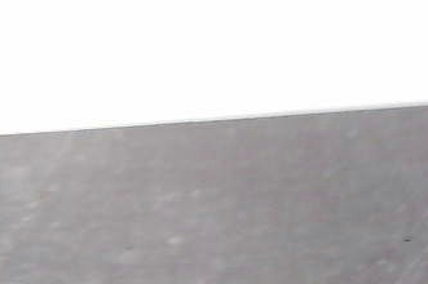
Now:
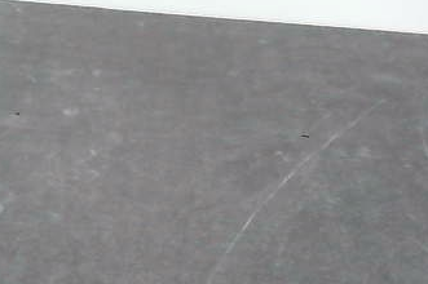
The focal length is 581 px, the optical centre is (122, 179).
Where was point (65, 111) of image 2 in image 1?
[171, 240]
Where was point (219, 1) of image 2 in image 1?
[303, 99]
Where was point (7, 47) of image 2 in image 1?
[112, 178]
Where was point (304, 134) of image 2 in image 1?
[406, 238]
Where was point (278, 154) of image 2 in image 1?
[381, 264]
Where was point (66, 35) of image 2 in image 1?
[163, 157]
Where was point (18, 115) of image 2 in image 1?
[130, 250]
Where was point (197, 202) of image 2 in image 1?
out of view
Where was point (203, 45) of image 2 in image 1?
[293, 147]
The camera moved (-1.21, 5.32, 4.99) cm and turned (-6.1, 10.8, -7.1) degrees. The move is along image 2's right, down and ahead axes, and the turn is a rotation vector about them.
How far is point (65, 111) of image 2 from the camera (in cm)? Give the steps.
Same point in image 1: (171, 240)
Lens distortion: small
Without the rotation = (171, 240) rotated by (6.1, -10.8, 7.1) degrees = (57, 177)
Disparity in y = 177 - 111 = 66 px
Pixels from centre = 177 - 179 = -2 px
Depth = (focal length · move down - pixels from centre · move ahead) / disparity = (581 · 5.32 - (-2) · 4.99) / 66 = (3090.92 - (-9.98)) / 66 = 3100.9 / 66 = 47.0 cm
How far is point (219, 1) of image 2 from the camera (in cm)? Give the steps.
Same point in image 1: (303, 99)
Lens distortion: small
Without the rotation = (303, 99) rotated by (6.1, -10.8, 7.1) degrees = (203, 55)
Disparity in y = 55 - 1 = 54 px
Pixels from centre = 55 - 179 = -124 px
Depth = (focal length · move down - pixels from centre · move ahead) / disparity = (581 · 5.32 - (-124) · 4.99) / 54 = (3090.92 - (-618.76)) / 54 = 3709.68 / 54 = 68.7 cm
